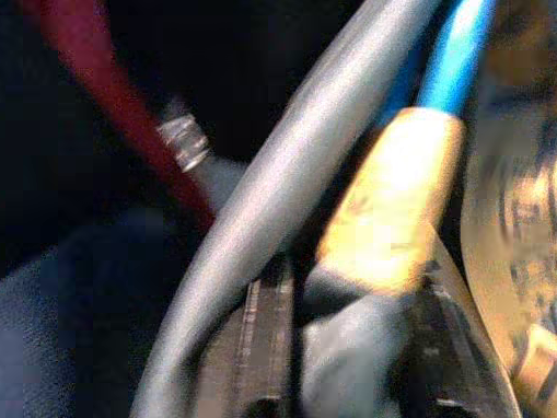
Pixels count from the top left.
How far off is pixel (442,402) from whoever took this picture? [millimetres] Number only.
60
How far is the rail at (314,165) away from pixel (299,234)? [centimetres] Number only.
1.2
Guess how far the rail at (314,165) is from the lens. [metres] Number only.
0.075
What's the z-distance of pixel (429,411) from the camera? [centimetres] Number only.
6.2
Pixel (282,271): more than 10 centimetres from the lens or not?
No.
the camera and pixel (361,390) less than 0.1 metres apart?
Yes.
